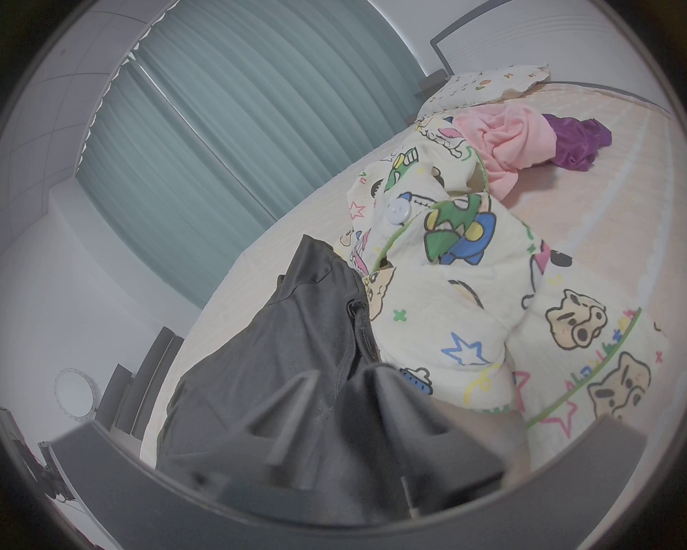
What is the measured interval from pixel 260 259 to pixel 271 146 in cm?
107.5

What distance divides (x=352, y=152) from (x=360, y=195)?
135.9cm

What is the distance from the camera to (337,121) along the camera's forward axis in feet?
3.759

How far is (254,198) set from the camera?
1417 mm

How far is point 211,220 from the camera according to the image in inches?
58.26

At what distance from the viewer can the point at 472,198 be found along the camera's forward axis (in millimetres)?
86

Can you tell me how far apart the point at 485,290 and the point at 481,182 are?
112 millimetres

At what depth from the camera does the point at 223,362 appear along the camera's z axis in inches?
11.12

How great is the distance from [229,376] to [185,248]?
2.092 meters

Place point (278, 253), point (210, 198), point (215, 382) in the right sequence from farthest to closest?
point (210, 198) → point (278, 253) → point (215, 382)

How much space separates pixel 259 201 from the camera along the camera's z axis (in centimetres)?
142.2

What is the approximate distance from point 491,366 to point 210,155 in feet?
6.203

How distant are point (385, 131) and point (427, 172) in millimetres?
1574

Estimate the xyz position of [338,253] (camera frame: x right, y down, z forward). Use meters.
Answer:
(-0.007, -0.033, 0.279)

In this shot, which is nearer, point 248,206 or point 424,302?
point 424,302

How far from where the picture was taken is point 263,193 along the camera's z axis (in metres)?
1.388

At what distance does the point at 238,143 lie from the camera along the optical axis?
113.3cm

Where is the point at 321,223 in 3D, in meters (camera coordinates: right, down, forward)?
(-0.061, -0.143, 0.497)

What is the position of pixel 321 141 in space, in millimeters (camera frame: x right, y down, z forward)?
(-167, -1015, 1221)

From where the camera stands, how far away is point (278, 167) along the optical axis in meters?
1.289

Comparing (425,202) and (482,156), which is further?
(482,156)

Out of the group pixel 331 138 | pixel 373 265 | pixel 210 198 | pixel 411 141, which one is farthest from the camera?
pixel 210 198

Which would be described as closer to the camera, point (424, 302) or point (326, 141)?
point (424, 302)
